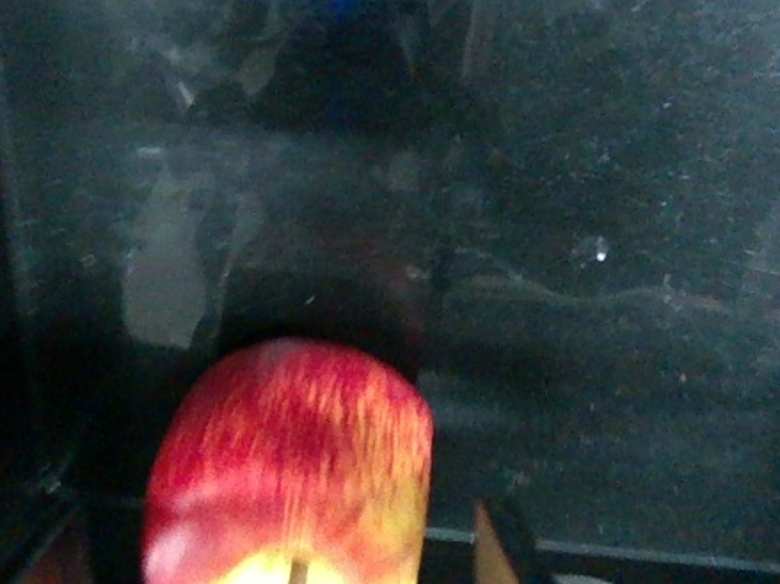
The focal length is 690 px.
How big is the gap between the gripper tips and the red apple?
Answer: 20 millimetres
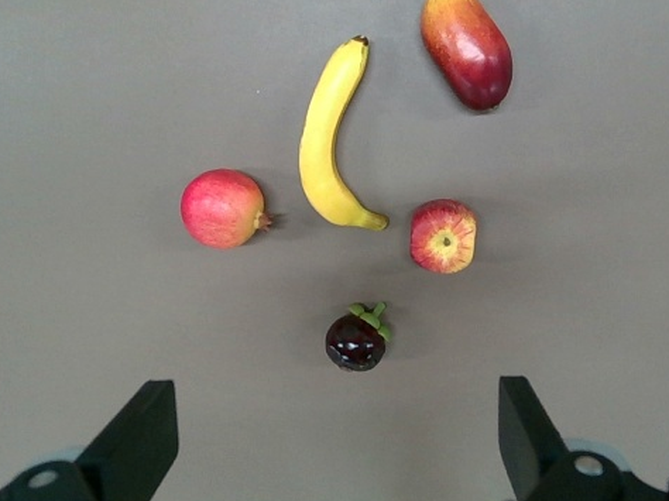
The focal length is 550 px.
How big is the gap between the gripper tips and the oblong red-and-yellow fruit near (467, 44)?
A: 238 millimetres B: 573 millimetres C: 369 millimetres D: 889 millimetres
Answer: C
